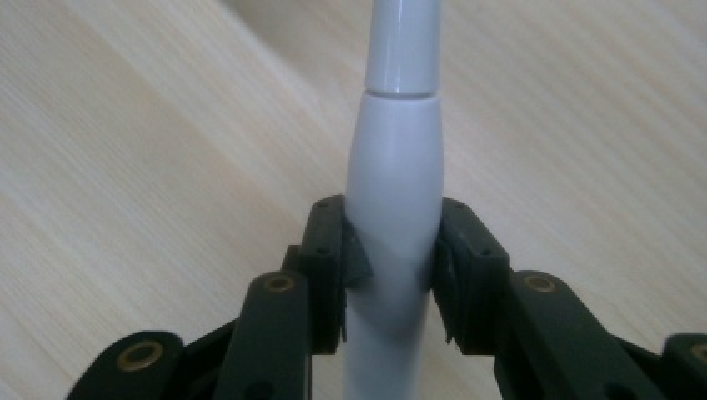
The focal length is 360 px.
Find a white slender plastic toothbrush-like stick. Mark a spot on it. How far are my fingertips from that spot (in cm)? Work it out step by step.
Where the fingertips would meet: at (381, 221), depth ≈ 11.2 cm
White slender plastic toothbrush-like stick: at (394, 185), depth ≈ 8.0 cm
Ahead = object depth − fingertip depth = 8.0 − 11.2 = -3.2 cm
Right of the fingertips ≈ 0.0 cm
Down from the fingertips ≈ -1.0 cm
Straight-line distance = √(ahead² + right² + down²) = √((-3.2)² + 0.0² + (-1.0)²) = 3.4 cm
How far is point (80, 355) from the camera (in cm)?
16.6
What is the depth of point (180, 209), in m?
0.168
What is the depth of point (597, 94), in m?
0.170
